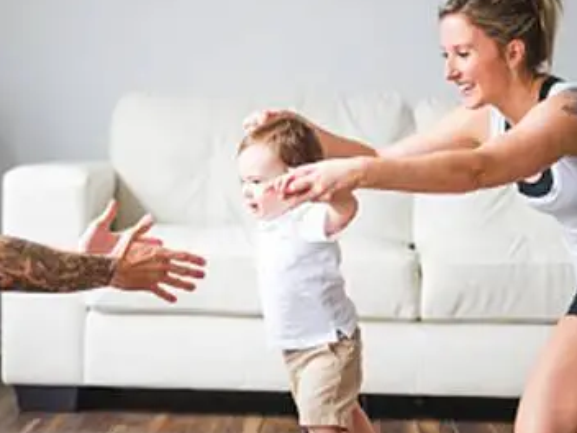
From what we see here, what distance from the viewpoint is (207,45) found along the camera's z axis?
4.75 meters

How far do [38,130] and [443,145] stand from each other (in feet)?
6.22

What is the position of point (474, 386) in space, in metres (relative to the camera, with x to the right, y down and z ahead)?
(0.47, 0.43, 3.70)

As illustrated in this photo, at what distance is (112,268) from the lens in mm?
2535

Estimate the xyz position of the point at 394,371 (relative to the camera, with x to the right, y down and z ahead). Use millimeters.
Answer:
(266, 390, 3697)

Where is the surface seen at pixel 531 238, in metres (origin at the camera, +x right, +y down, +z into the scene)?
(0.64, 0.06, 3.85)

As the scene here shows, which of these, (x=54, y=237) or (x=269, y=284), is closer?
(x=269, y=284)

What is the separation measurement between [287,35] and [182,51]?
348mm

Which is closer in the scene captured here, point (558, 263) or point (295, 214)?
point (295, 214)

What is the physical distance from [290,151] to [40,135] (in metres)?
1.96

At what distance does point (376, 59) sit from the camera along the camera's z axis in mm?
4743

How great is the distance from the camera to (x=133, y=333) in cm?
372

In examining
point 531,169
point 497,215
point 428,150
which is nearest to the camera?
point 531,169

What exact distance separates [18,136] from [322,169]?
2564 mm

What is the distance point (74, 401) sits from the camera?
3.81 meters

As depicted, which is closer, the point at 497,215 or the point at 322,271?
the point at 322,271

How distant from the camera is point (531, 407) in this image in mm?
3317

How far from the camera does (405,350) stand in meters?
3.69

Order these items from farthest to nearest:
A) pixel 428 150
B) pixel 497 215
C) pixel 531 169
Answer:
pixel 497 215
pixel 428 150
pixel 531 169

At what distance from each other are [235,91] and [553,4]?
1.86 m

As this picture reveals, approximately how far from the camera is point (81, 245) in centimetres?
284

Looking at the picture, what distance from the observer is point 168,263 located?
8.44 ft

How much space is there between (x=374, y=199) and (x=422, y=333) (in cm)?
62
